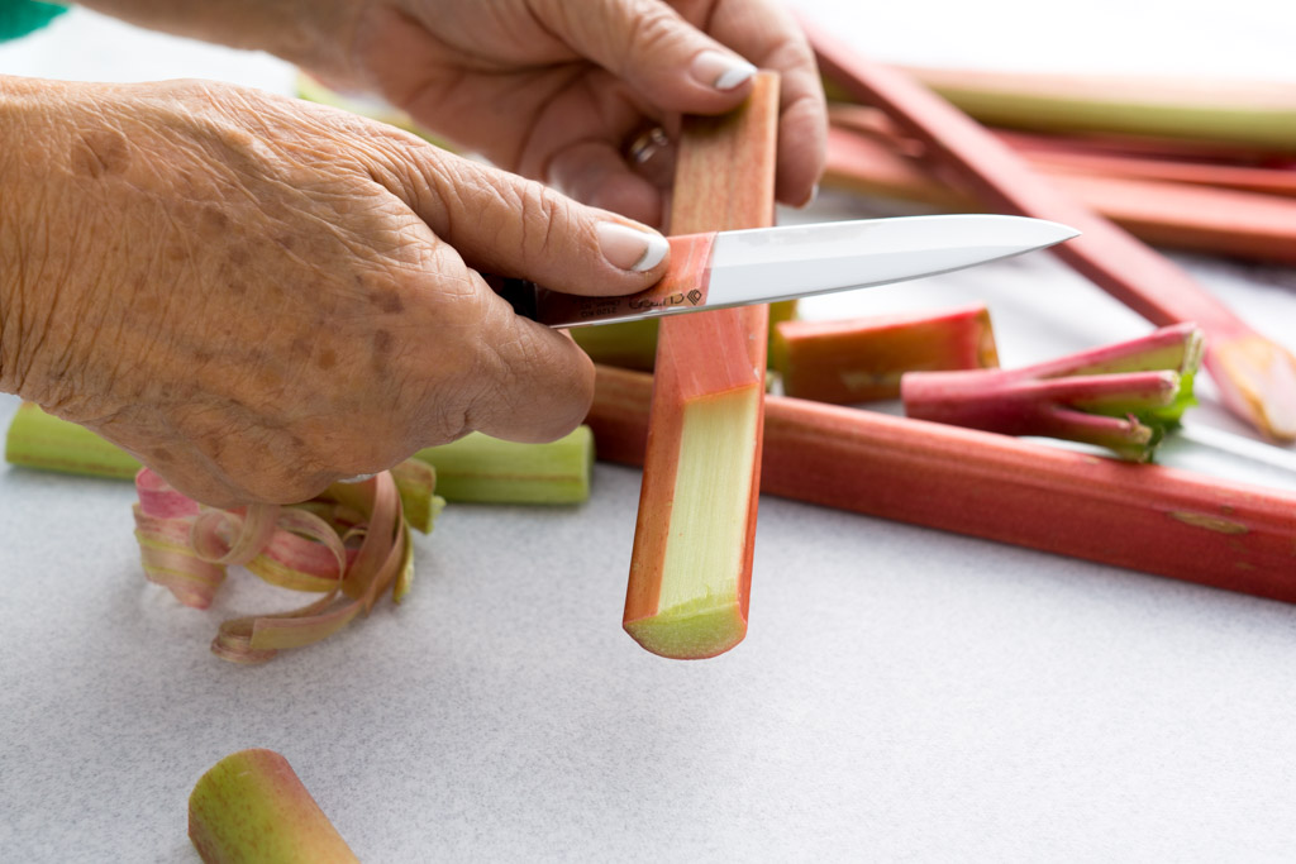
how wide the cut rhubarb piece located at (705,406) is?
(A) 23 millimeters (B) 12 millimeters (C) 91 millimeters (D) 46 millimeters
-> A
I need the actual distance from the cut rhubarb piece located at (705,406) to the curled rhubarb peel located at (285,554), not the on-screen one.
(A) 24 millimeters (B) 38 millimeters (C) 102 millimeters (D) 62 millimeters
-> C
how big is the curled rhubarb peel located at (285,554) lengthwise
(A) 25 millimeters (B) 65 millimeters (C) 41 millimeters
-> B
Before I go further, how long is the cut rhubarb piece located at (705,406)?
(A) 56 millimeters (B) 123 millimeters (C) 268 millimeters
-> B
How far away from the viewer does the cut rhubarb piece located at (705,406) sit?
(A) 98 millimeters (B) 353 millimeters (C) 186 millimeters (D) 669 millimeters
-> B
